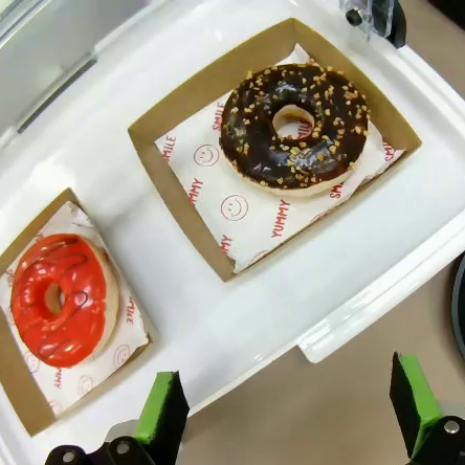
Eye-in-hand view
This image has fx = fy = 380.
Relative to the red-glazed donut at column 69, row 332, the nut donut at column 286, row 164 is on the right in the image.
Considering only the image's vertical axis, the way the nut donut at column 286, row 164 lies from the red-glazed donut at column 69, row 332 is up.
